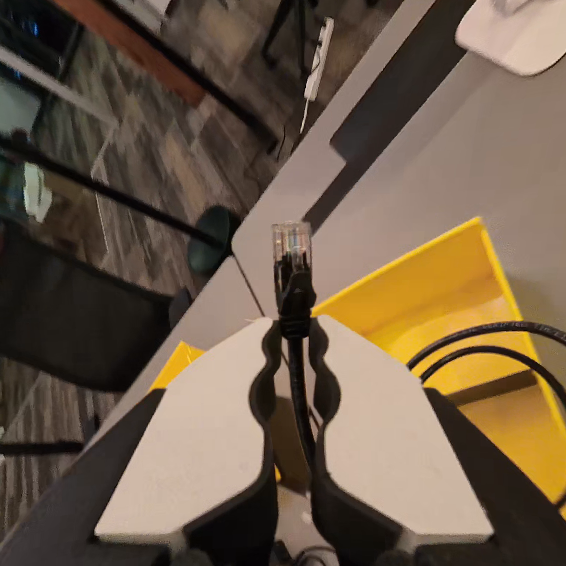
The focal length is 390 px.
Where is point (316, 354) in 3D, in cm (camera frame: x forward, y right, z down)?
(12.4, 1.1, 2.5)

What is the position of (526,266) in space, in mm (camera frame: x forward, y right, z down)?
(419, 264, -13)

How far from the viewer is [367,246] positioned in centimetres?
58.5

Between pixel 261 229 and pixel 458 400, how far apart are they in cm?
49.8

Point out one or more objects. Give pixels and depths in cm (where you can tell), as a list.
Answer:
- yellow bin [479, 395]: 39.3 cm
- black ethernet cord [297, 370]

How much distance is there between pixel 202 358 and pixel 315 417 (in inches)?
17.22

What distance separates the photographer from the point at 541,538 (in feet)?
0.176

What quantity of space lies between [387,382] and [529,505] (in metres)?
0.039

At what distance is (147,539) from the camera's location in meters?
0.056

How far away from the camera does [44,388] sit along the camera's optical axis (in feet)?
12.710

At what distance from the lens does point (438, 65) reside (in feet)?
1.964

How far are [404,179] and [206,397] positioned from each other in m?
0.548

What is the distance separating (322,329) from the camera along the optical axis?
0.381ft

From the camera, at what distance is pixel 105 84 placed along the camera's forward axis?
4710mm

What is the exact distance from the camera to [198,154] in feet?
8.788
